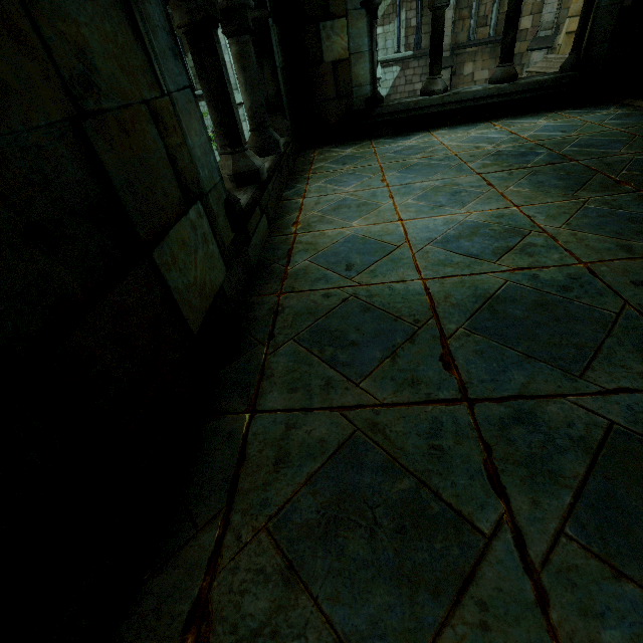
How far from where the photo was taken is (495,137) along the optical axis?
4.05m

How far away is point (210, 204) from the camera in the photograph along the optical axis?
169 cm

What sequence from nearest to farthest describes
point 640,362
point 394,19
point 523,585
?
point 523,585 → point 640,362 → point 394,19

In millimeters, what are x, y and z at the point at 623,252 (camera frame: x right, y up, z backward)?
(1708, 389, -1819)

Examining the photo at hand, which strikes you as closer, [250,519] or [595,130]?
[250,519]

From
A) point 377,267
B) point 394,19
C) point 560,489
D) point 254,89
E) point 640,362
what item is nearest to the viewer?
point 560,489

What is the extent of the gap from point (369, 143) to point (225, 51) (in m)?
16.9

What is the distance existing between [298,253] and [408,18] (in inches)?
785

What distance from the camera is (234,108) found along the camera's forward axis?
240 centimetres

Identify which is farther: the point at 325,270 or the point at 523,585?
the point at 325,270

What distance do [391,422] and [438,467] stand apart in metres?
0.22

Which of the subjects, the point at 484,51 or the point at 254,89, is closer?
the point at 254,89

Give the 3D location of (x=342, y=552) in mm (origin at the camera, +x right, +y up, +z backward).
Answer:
(59, -663, -924)

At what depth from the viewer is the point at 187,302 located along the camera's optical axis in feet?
4.55

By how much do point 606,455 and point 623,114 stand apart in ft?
16.8

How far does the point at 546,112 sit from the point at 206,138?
5.33 m

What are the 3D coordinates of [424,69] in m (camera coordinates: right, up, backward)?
(5.38, 13.14, -16.78)

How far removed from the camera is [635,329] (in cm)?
139

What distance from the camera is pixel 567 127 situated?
3.93m

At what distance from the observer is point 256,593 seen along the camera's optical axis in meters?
0.88

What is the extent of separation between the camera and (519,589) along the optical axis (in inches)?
31.9

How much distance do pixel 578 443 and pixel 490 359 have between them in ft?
1.37

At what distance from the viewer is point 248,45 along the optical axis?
114 inches
